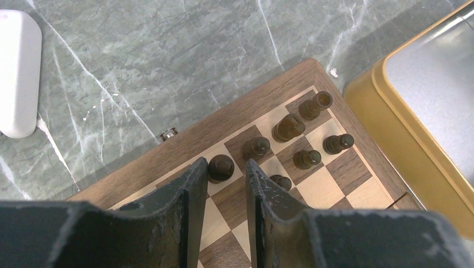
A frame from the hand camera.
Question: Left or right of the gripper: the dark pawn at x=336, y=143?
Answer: Easy: right.

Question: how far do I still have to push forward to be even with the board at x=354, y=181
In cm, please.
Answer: Roughly 1.7 cm.

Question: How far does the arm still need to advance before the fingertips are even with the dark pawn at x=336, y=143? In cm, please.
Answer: 3.2 cm or so.

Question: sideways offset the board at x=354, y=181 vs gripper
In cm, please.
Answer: Probably 10.4 cm right.

